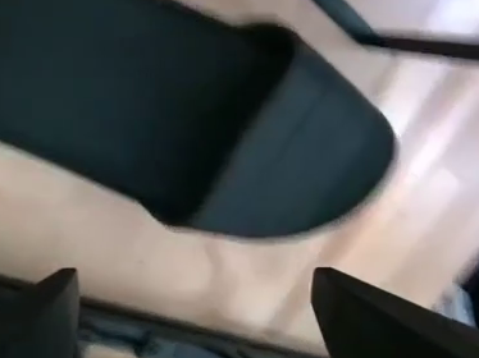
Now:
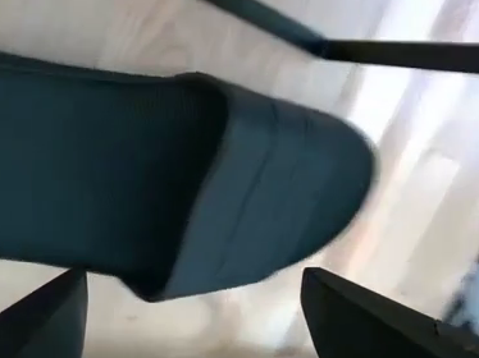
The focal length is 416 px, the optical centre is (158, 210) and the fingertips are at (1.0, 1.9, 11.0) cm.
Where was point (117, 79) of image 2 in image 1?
[194, 14]
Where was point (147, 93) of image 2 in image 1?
[215, 35]
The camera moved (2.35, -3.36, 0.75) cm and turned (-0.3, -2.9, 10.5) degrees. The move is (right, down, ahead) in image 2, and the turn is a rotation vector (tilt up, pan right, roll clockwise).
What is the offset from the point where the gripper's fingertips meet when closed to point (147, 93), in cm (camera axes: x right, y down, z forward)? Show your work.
Match in image 1: (215, 35)
Lens distortion: small
Corrected for the turn = (215, 35) rotated by (0.3, 2.9, -10.5) degrees = (203, 22)
Disparity in y = 22 - 93 = -71 px
Pixels from centre = 22 - 210 = -188 px
Depth = (focal length * move down - pixels from centre * move ahead) / disparity = (416 * (-3.36) - (-188) * 0.75) / (-71) = (-1397.76 - (-141)) / (-71) = -1256.76 / (-71) = 17.7 cm
Right of the camera = (x - centre x) * depth / focal length = (147 - 158) * 17.7 / 416 = -0.5 cm
Down from the camera = (y - centre y) * depth / focal length = (93 - 210) * 17.7 / 416 = -5.0 cm
Offset = (right, down, depth) - fingertips = (-0.5, -5.0, 17.7) - (1.0, 1.9, 11.0) = (-1.5, -6.9, 6.7) cm
If I closed now, would that point be between the fingertips? no
